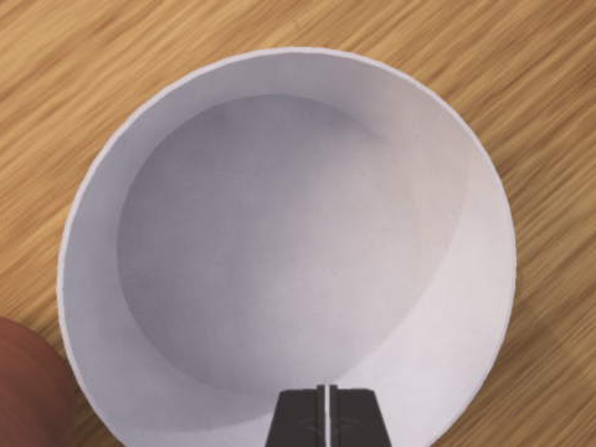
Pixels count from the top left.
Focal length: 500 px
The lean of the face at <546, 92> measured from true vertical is 90°.
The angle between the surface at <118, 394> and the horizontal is 86°.
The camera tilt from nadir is 14°.
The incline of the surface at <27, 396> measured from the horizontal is 82°.
